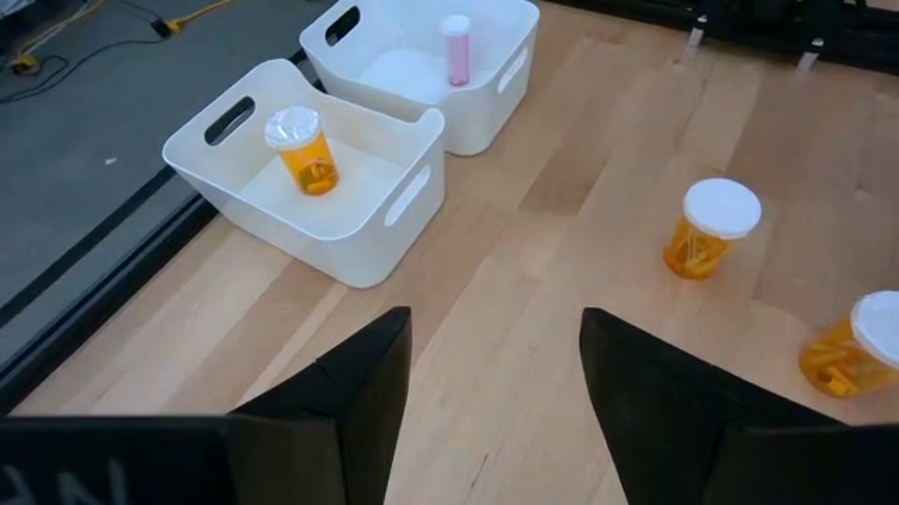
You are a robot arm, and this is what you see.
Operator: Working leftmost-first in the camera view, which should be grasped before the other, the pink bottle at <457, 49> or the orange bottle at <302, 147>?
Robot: the orange bottle
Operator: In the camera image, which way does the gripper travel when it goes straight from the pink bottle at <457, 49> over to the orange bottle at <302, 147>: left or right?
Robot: left
